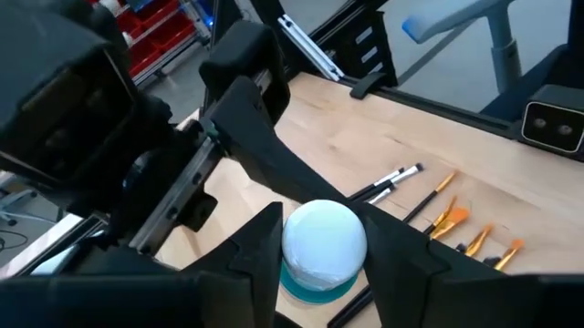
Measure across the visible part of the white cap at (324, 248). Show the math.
Actual size ≈ 2.8 cm
Endpoints: (324, 199), (324, 290)
Size in the image = 290 - 199 = 91 px
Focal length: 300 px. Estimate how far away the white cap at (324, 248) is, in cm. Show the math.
Distance from the camera = focal length · actual size / size in the image = 300 · 2.8 / 91 = 9.2 cm
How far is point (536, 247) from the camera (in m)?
0.224
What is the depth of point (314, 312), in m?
0.268
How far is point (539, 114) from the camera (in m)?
0.248
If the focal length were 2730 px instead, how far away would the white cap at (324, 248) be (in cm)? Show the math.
Distance from the camera = focal length · actual size / size in the image = 2730 · 2.8 / 91 = 84.0 cm
